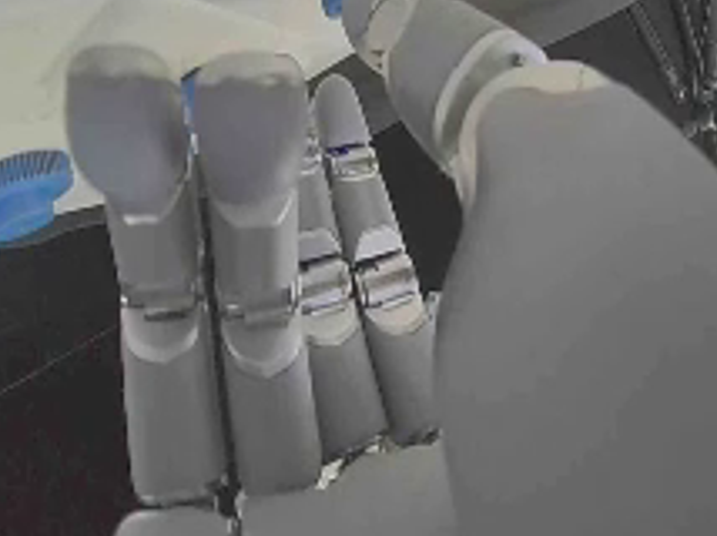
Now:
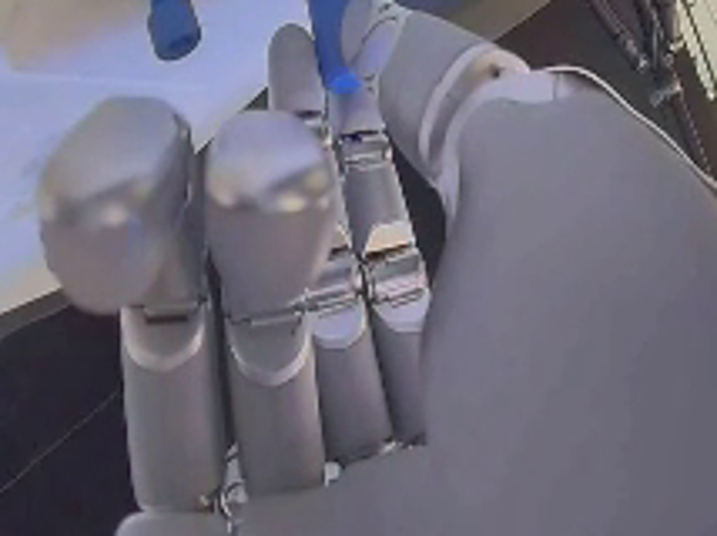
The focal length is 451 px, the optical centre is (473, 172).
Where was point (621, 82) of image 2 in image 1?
[659, 108]
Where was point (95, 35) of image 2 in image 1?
out of view
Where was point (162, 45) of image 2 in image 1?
[326, 3]
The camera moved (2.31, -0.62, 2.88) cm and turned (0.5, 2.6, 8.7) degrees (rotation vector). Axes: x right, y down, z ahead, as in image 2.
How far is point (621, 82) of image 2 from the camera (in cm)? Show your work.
Match in image 1: (659, 108)
Lens distortion: too large to triangulate
Estimated depth ≈ 67.0 cm
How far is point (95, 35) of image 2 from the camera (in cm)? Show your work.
Match in image 1: out of view, so can't triangulate
Estimated depth ≈ 10.3 cm
